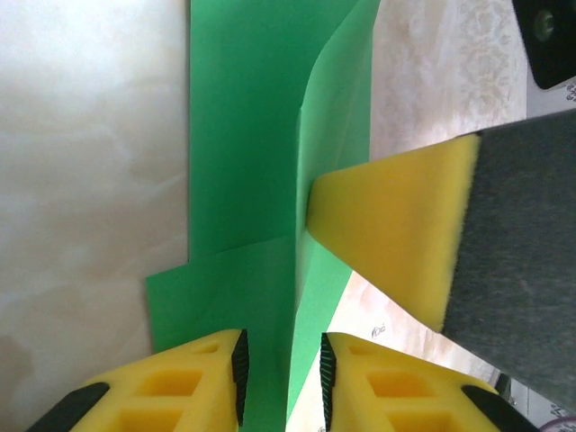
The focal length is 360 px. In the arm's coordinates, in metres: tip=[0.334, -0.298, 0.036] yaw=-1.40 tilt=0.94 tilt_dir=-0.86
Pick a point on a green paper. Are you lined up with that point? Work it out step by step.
Green paper: pixel (235, 288)
Spot straight below the gripper: (256, 338)
Error right in the image ≈ -0.005 m
Error up in the image ≈ 0.014 m
Image right, in the arm's axes = (cos(yaw), sin(yaw)) = (cos(-1.40), sin(-1.40)) = (0.170, -0.985)
Image up, in the arm's axes = (-sin(yaw), cos(yaw)) = (0.985, 0.170)
Move = error right × image right + error up × image up = -0.005 × (0.170, -0.985) + 0.014 × (0.985, 0.170) = (0.013, 0.007) m
Goal = tip + move = (0.334, -0.298) + (0.013, 0.007) = (0.347, -0.291) m
Distance to move = √(0.013² + 0.007²) = 0.015 m
Lined up (within 0.02 m)? 0.015 < 0.02, so yes
